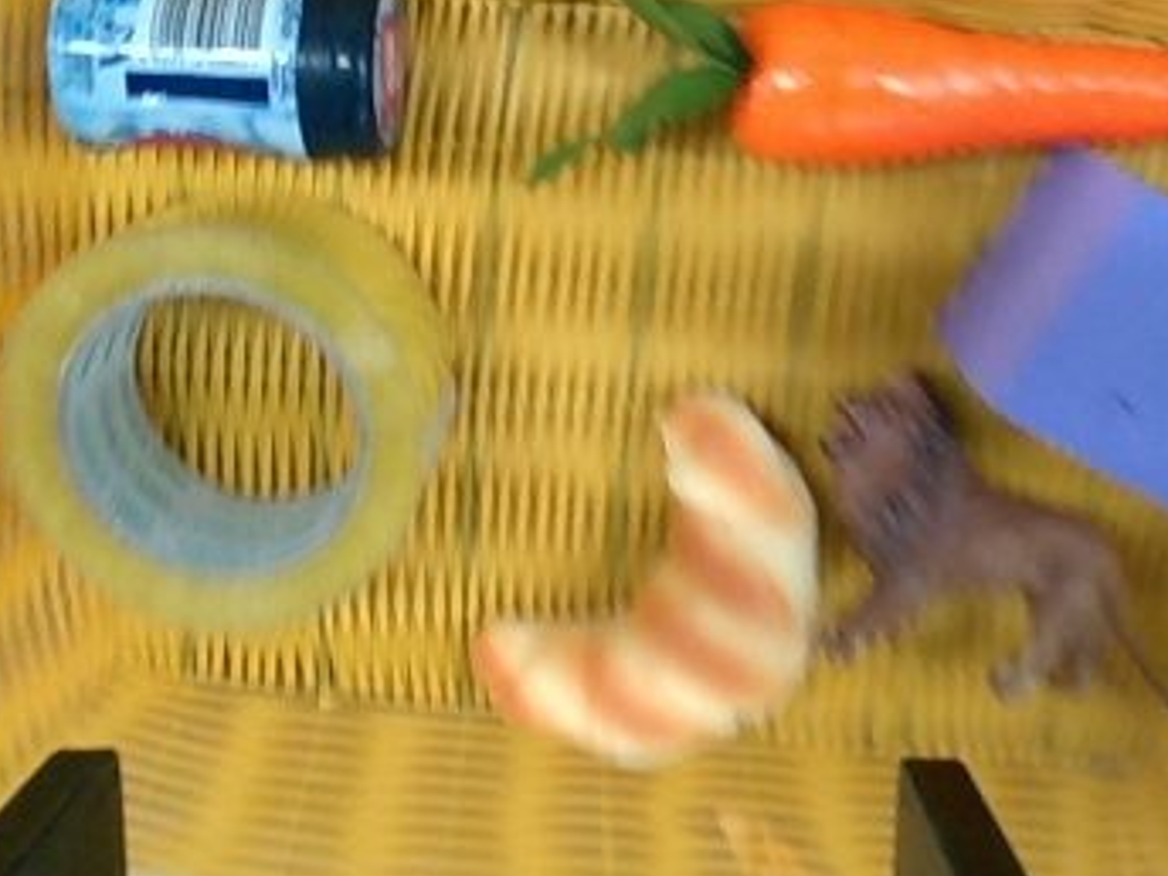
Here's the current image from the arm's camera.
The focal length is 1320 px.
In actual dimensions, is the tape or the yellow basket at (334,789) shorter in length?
The tape.
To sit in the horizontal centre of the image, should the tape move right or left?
Right.
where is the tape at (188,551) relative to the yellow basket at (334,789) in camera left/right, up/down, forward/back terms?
Left 3 centimetres, then up 8 centimetres, then back 3 centimetres.
